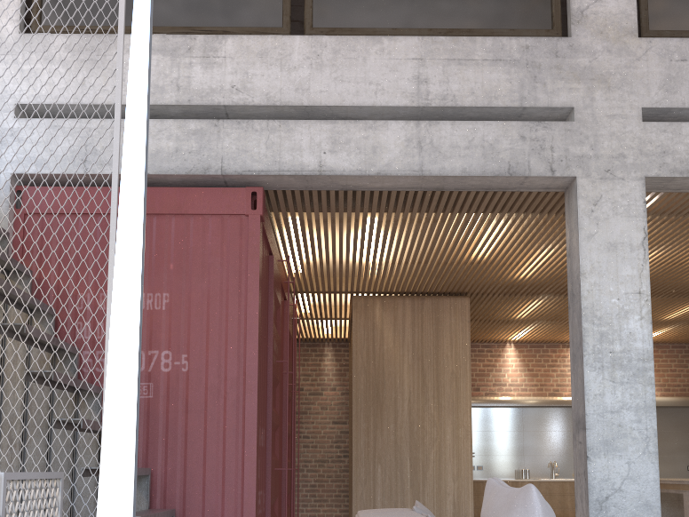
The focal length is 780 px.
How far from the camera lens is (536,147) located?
20.2ft

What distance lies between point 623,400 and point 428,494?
4.12 metres

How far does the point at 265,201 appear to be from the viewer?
20.7ft

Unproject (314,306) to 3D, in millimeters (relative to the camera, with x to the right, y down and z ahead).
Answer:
(-409, 655, 10730)

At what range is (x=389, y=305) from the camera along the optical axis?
9818 millimetres

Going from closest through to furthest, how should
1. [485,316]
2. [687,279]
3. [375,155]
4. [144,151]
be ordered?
[144,151] → [375,155] → [687,279] → [485,316]

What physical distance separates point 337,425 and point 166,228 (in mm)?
7938

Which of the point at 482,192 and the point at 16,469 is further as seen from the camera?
the point at 482,192

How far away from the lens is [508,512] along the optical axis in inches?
76.7

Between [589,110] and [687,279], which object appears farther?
[687,279]

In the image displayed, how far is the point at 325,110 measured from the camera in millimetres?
6334

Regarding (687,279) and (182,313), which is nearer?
(182,313)

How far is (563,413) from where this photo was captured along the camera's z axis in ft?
42.5

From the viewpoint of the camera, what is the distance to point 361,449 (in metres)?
9.33

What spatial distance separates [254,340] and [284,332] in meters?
3.01

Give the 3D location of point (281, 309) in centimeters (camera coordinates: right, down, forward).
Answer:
(-69, 57, 863)

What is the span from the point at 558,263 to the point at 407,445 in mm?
2825

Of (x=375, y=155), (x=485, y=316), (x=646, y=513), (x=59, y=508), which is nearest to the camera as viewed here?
(x=59, y=508)

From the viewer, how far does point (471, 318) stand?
1175 cm

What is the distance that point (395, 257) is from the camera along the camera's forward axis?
8334 mm

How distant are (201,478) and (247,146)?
2.55m

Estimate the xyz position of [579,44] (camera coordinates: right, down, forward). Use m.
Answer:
(1.84, -1.65, 6.39)

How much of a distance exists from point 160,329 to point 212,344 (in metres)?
0.42
